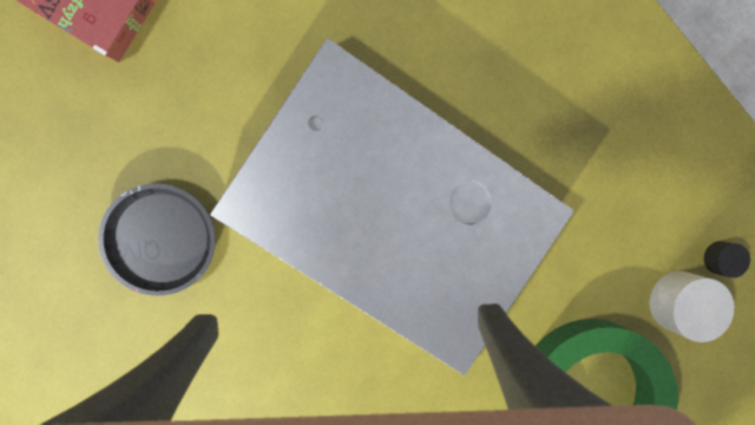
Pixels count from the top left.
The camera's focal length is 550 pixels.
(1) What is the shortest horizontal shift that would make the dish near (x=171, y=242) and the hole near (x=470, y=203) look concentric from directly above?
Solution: 0.207 meters.
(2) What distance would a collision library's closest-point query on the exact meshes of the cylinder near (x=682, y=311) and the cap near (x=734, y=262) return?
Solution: 0.010 meters.
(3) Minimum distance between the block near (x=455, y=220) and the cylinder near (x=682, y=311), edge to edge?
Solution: 0.098 meters.
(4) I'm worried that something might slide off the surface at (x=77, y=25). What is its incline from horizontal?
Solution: 0 deg.
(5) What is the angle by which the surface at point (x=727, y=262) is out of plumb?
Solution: 90 deg.
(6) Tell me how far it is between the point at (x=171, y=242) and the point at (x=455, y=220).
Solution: 0.192 meters.
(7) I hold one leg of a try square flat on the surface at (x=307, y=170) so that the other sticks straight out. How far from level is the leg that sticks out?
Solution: 90 deg.
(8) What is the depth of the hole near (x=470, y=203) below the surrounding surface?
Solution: 0.007 meters.
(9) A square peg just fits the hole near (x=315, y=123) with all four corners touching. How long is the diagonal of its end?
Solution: 0.010 meters.
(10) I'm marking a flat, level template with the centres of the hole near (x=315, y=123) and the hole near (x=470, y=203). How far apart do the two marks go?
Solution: 0.113 meters.
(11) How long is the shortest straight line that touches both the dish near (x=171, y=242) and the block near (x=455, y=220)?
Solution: 0.004 meters.
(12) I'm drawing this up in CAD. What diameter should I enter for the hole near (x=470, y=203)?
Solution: 0.029 meters.
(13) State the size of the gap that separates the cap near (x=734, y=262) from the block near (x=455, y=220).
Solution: 0.123 meters.
